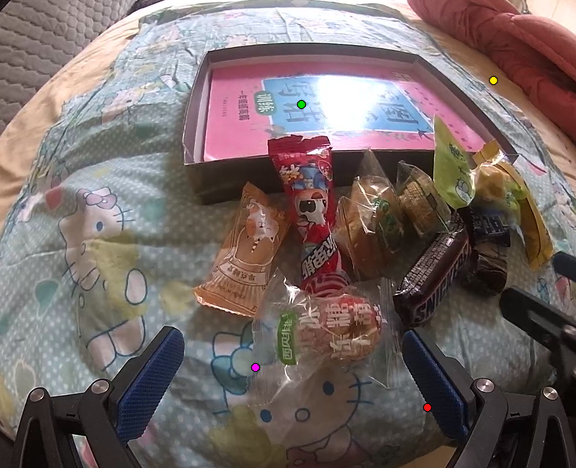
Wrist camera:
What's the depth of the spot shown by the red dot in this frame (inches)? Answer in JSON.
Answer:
{"result_in": 4.3}
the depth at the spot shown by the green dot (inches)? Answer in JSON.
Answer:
{"result_in": 9.4}
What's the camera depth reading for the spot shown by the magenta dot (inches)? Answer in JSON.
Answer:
{"result_in": 4.6}
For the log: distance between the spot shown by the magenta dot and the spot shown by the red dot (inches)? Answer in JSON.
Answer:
{"result_in": 3.9}
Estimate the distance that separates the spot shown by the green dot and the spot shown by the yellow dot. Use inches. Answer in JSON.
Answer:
{"result_in": 20.4}
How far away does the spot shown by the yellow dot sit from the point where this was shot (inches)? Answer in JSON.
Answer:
{"result_in": 15.2}
